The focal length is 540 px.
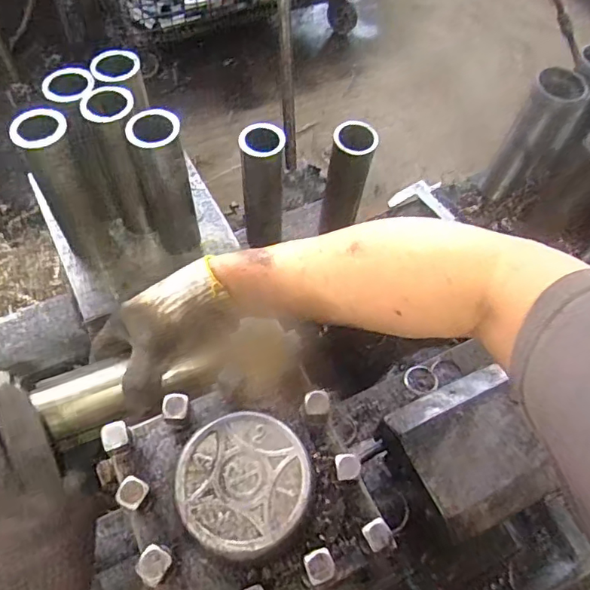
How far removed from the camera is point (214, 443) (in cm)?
33.6

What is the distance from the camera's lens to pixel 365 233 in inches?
14.86

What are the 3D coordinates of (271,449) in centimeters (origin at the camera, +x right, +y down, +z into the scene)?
(-1.5, 9.6, 33.6)

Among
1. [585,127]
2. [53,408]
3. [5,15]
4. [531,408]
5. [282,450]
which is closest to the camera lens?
[531,408]

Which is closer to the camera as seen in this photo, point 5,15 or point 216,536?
point 216,536

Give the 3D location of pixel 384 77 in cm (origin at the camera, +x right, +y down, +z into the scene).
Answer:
(32.2, -78.3, 192.6)

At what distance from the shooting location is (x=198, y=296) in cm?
41.2

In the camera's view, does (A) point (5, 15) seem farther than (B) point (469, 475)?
Yes

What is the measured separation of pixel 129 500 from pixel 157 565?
0.042m

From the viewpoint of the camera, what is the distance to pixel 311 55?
2.237m

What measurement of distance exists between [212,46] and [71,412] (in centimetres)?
186.7

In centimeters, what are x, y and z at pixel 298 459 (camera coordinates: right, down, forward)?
(0.2, 10.1, 33.3)

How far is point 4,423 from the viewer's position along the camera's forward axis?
36.7cm

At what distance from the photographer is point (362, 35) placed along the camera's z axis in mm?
2294

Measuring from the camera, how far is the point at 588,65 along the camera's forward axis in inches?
24.16

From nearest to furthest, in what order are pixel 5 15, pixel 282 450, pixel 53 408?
pixel 282 450 → pixel 53 408 → pixel 5 15

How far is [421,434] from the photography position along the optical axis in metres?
0.467

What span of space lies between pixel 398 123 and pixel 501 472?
1665 millimetres

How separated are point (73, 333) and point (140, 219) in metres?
0.146

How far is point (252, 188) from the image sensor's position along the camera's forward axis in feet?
1.850

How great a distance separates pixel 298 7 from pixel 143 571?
2.163 meters

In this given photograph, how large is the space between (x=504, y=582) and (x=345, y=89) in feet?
6.060

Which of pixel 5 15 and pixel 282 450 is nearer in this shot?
pixel 282 450
